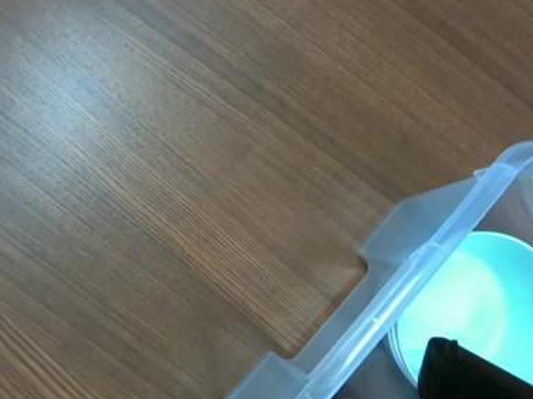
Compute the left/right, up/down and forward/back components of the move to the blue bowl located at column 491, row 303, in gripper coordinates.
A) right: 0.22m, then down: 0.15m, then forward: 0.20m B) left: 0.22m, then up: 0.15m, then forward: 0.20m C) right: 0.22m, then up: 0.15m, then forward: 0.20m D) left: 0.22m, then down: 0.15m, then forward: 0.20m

A

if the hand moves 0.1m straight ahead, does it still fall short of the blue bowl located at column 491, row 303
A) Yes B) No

A

